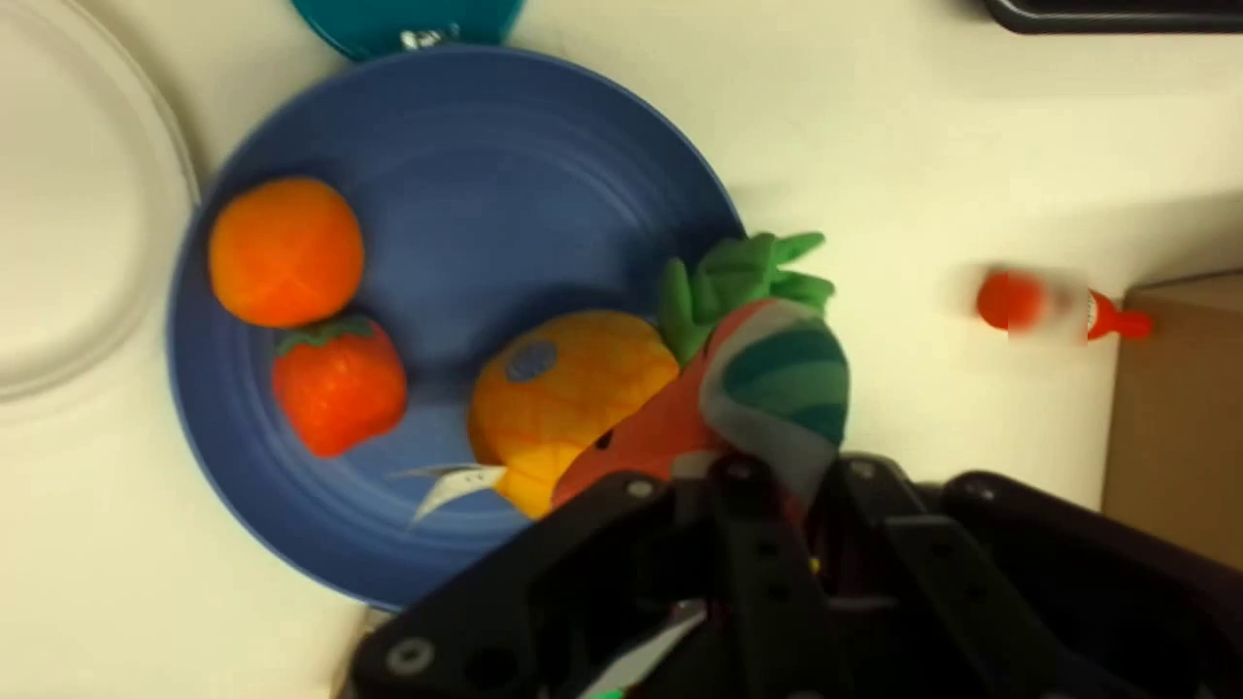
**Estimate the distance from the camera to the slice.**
13.9 centimetres.

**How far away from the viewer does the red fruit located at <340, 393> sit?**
28.1 centimetres.

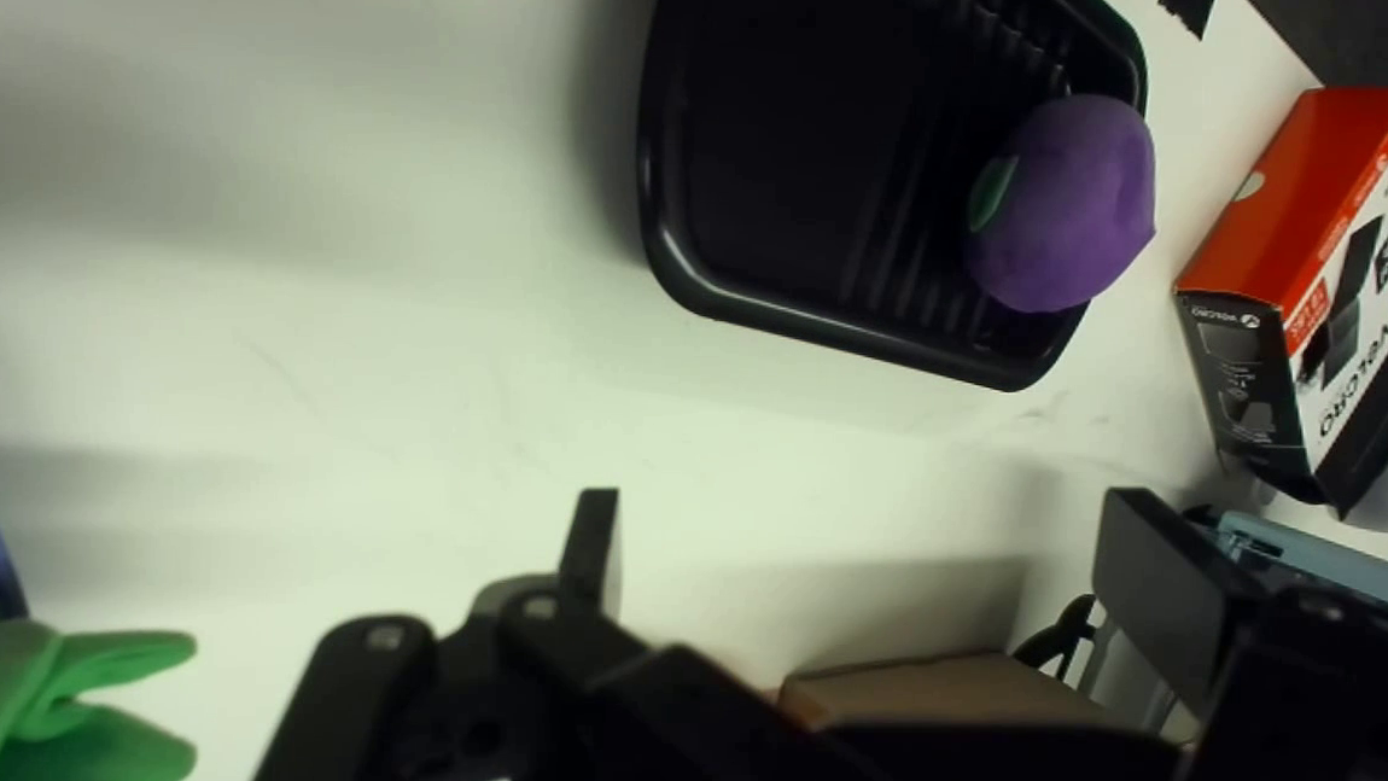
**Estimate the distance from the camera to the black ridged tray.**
28.1 centimetres.

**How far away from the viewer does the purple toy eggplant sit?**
32.2 centimetres.

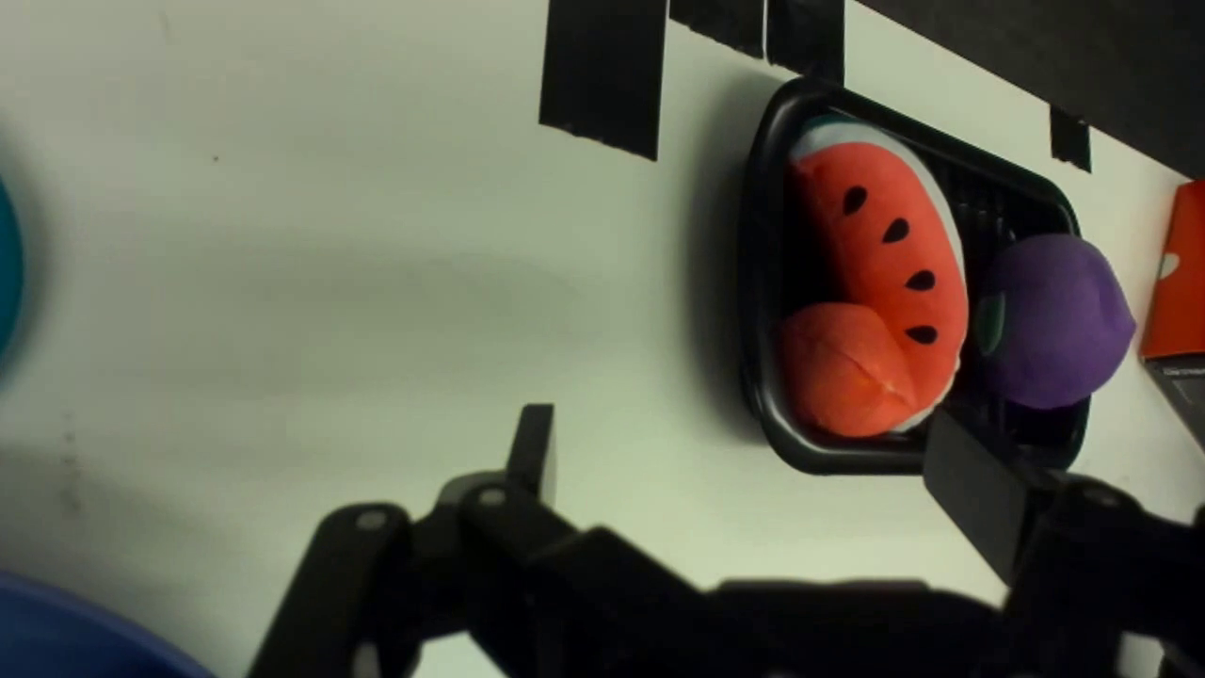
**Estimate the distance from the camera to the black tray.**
24.7 centimetres.

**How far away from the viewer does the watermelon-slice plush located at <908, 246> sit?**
25.9 centimetres.

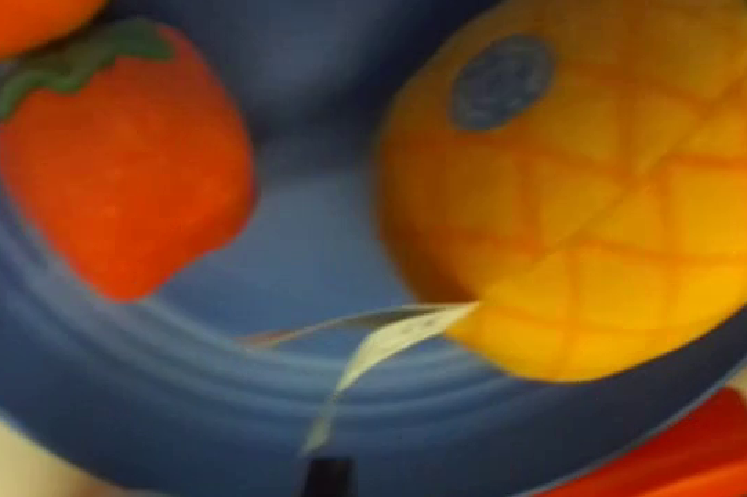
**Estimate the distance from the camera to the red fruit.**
19.9 centimetres.

